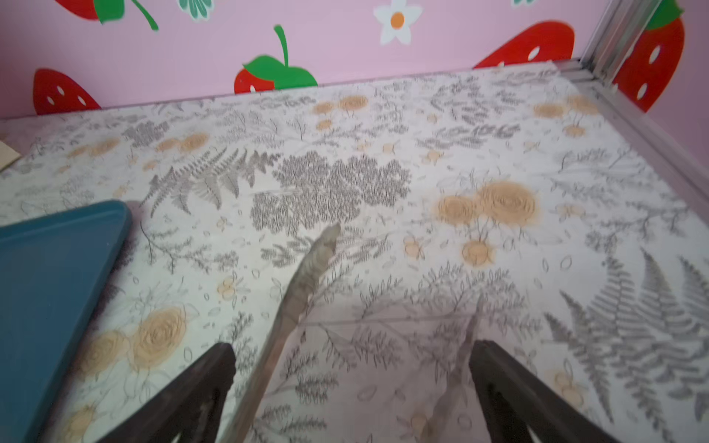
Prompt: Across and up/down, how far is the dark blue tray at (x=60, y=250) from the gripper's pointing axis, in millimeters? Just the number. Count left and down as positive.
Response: [+279, +43]

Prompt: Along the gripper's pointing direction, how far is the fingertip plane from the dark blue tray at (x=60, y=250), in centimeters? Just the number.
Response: 13.5

